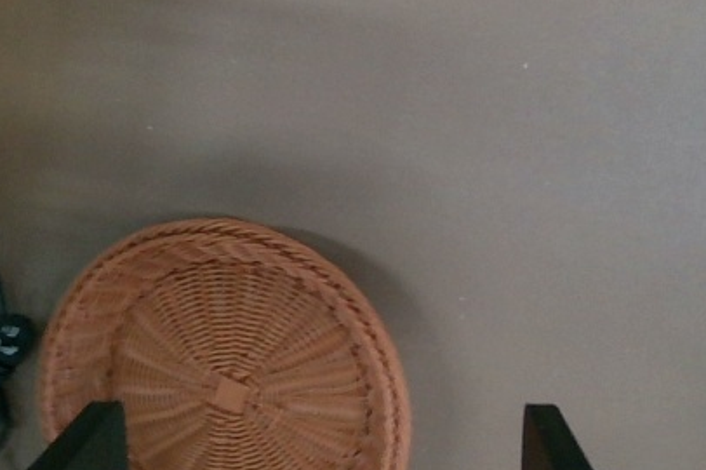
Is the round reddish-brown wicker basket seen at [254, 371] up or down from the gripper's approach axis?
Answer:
Shift down.
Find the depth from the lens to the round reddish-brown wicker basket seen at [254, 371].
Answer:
About 0.537 meters from the camera.
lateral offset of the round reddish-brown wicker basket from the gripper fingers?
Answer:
About 0.086 meters left.
